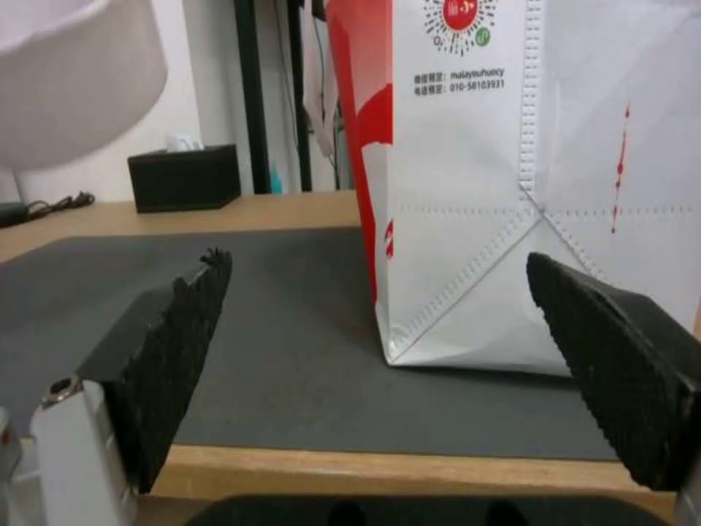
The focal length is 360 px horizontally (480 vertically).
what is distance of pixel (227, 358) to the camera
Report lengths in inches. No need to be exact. Estimated at 13 in.
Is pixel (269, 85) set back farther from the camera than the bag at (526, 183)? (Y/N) Y
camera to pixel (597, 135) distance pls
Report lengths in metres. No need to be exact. Pixel (597, 135) sits about 0.24 m away.
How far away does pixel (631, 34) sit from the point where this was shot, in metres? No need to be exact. 0.22 m or so.
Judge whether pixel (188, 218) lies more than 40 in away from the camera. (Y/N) N
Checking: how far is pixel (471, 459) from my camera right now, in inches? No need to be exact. That's 10 in.
